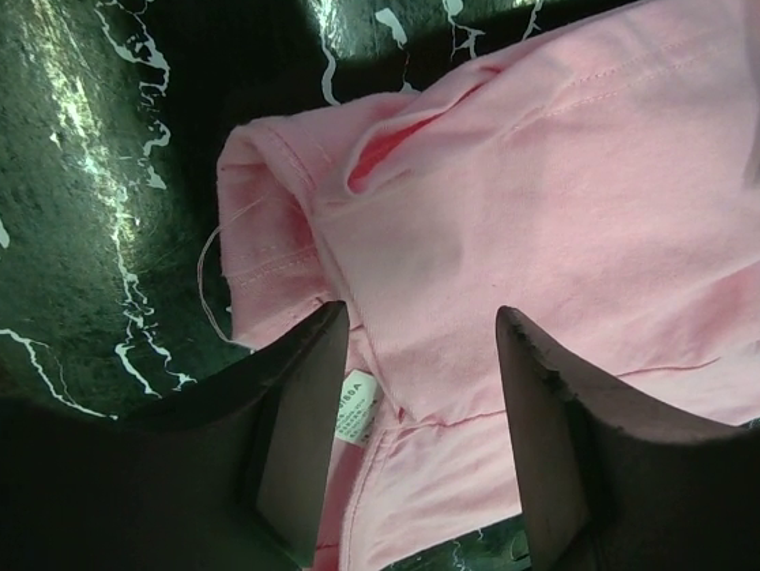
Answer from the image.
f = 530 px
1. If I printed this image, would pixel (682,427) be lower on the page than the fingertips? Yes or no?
Yes.
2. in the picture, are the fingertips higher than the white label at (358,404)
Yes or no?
Yes.
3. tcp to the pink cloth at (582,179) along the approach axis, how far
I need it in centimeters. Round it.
The approach-axis offset between the TCP and the pink cloth at (582,179) is 4 centimeters.
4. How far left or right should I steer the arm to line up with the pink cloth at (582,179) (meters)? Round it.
Centering the tool tip on the pink cloth at (582,179) calls for a sideways translation of 0.05 meters to the right.
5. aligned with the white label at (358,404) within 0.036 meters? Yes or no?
no
